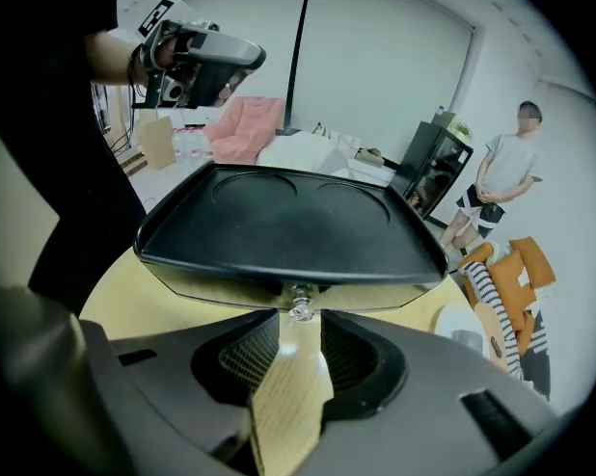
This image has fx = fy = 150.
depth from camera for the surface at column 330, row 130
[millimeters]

Around 1355 millimetres

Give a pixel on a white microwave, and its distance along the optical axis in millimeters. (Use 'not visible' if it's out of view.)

not visible

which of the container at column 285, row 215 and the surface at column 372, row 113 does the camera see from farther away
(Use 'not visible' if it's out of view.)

The surface at column 372, row 113

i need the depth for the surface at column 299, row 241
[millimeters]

Around 81 millimetres

